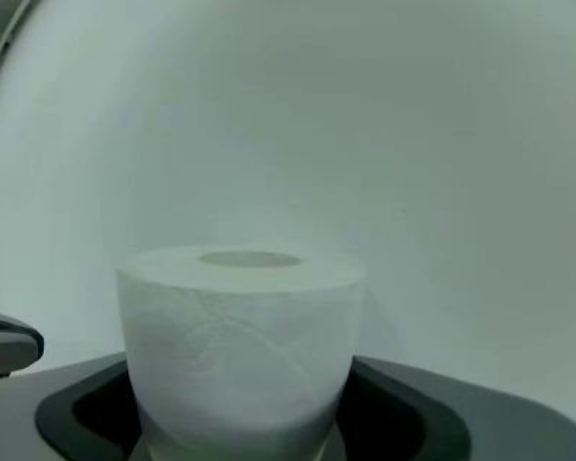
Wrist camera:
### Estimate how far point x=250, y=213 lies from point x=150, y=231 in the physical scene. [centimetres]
roughly 8.9 centimetres

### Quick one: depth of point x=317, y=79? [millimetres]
roughly 132 millimetres

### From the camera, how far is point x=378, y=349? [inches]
roughly 4.9 inches

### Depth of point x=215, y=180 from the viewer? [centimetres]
roughly 14.6 centimetres

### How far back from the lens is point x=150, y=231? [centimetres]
roughly 15.7 centimetres

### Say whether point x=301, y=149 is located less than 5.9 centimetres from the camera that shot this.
no

